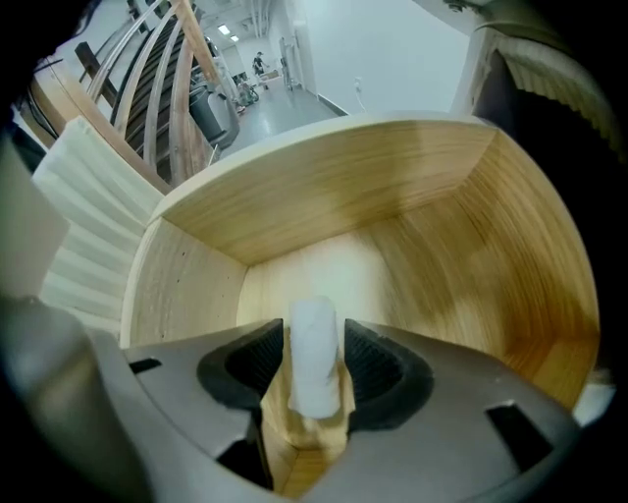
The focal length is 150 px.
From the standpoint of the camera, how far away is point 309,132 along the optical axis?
0.058m

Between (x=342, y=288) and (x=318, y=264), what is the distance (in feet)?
0.104

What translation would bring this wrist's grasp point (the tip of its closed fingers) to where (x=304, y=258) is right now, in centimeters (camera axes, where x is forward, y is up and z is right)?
(3.8, 4.4, -0.2)

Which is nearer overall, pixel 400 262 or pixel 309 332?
pixel 309 332

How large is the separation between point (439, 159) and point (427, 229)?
0.233 ft

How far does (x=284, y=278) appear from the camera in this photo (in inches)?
5.54

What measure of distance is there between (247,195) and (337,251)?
0.308 feet

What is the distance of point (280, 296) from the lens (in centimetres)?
13.5

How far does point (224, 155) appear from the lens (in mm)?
1249

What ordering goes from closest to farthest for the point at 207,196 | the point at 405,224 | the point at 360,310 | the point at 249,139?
the point at 207,196 → the point at 360,310 → the point at 405,224 → the point at 249,139

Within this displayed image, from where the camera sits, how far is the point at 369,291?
0.121 metres

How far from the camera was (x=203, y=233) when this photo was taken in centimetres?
8.5

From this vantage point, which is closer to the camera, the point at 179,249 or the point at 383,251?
the point at 179,249

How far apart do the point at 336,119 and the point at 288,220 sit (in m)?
0.070

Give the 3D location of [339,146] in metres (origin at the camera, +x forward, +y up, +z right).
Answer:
(0.064, 0.050, 0.012)

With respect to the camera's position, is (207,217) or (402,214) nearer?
(207,217)

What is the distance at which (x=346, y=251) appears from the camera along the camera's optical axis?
0.139 metres

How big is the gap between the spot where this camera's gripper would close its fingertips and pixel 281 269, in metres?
0.056

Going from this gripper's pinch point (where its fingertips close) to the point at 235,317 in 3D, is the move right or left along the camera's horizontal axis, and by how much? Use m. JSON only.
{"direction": "left", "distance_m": 0.073}

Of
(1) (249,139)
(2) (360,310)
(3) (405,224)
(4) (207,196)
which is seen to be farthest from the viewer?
(1) (249,139)

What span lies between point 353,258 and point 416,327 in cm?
8.3

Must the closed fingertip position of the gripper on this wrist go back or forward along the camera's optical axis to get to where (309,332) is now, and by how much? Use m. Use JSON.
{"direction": "back", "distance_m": 0.023}

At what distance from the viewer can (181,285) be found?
7.6 centimetres

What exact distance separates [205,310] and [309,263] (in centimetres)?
9.9

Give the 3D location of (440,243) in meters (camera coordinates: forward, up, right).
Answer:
(0.123, 0.006, 0.127)

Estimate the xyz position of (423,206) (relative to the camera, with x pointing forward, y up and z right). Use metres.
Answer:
(0.140, 0.047, 0.122)

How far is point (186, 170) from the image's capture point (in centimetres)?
77.1
